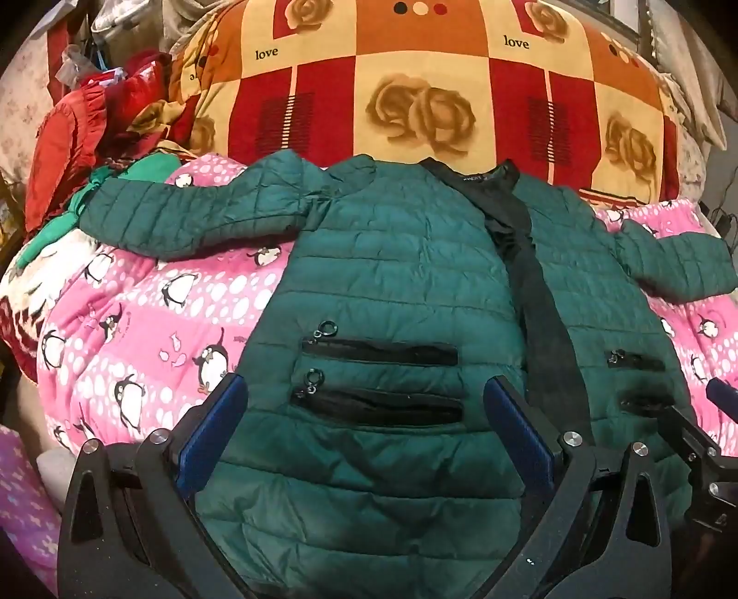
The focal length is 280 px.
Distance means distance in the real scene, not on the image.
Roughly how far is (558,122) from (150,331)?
0.745 metres

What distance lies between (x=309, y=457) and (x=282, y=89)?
0.629 m

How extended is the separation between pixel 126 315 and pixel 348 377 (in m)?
0.285

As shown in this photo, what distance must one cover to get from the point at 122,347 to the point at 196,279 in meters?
0.122

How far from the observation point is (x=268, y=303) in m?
0.226

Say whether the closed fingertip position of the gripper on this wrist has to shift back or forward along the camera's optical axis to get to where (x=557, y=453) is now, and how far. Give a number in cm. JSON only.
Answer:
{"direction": "back", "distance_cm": 7.4}

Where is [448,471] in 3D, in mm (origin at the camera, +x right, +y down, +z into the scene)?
(48, 98, 139)

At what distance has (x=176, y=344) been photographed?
234mm

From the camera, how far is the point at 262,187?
30.7 cm

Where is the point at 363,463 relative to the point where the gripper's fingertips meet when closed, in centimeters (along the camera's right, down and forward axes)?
(-0.1, 6.0, 1.8)

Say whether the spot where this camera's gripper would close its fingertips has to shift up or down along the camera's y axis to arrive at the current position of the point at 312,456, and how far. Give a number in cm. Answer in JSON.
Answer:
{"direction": "down", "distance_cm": 5.9}

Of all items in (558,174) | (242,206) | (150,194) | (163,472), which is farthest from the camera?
(558,174)

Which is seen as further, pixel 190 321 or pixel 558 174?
pixel 558 174

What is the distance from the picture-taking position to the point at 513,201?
1.183 ft

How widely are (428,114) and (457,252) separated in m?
0.332

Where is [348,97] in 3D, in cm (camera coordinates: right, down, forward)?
(-3.3, -38.7, 43.9)

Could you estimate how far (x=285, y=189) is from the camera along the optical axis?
1.008ft

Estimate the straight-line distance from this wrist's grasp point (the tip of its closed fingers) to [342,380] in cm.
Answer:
6.0

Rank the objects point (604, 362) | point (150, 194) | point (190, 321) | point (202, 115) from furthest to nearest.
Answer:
point (202, 115) → point (150, 194) → point (190, 321) → point (604, 362)

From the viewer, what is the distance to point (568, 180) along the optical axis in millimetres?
421

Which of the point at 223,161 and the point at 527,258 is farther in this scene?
the point at 223,161

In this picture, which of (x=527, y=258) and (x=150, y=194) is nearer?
(x=527, y=258)

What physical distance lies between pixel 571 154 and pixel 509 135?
0.147 meters

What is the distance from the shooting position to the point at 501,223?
31.1 cm

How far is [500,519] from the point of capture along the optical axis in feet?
0.391

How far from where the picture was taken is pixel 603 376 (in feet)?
0.568

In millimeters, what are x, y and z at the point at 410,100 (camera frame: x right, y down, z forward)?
(83, -370, 421)
